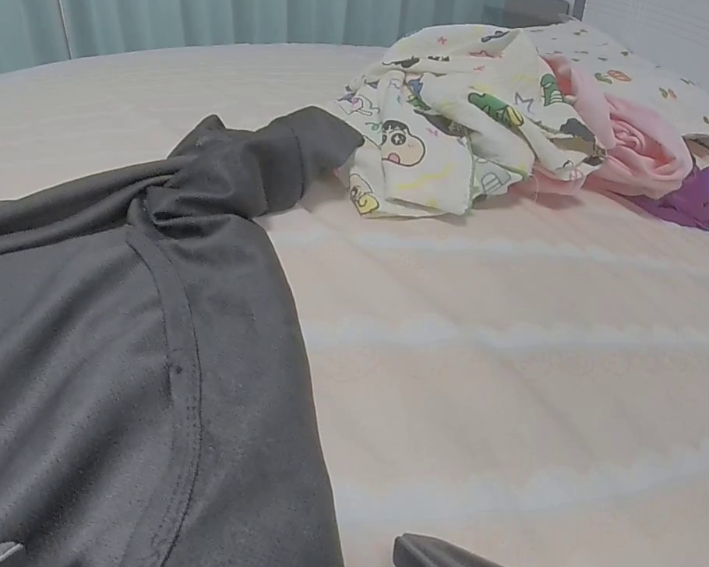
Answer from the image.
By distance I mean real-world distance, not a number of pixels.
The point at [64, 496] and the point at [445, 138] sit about 30.3 cm from each other.
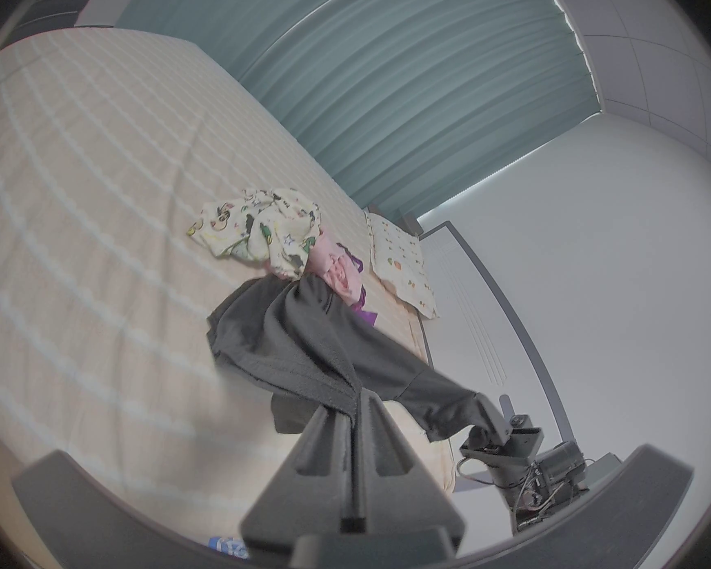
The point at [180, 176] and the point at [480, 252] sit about 133.3 cm from each other.
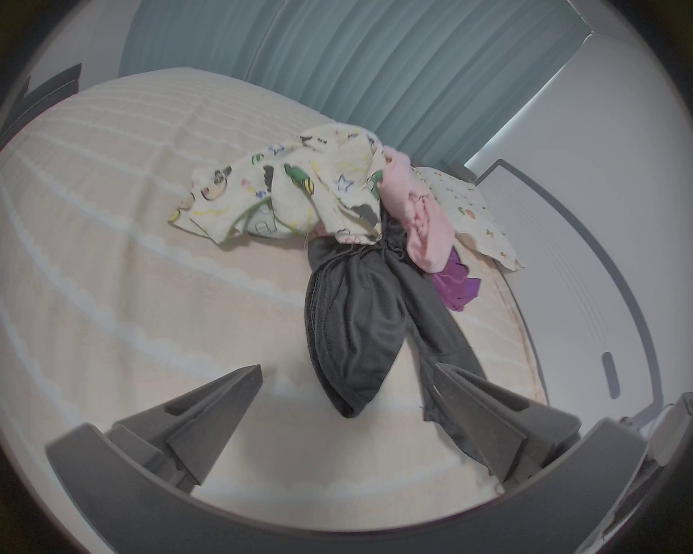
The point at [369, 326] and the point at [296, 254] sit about 10.8 cm from each other.
